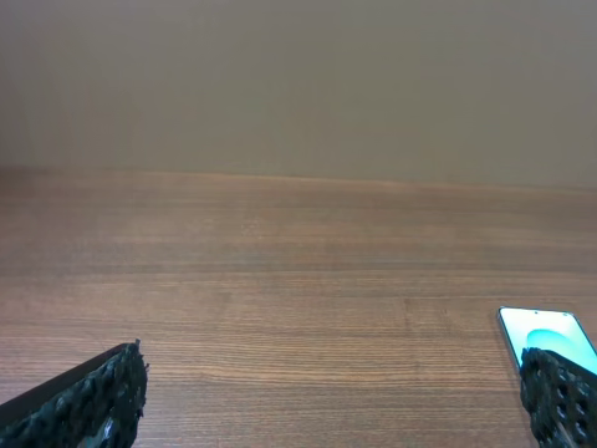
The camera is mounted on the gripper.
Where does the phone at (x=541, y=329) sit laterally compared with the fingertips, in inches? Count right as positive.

+7

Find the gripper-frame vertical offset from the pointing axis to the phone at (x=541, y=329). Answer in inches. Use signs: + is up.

-6

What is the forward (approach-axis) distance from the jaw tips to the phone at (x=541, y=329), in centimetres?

20

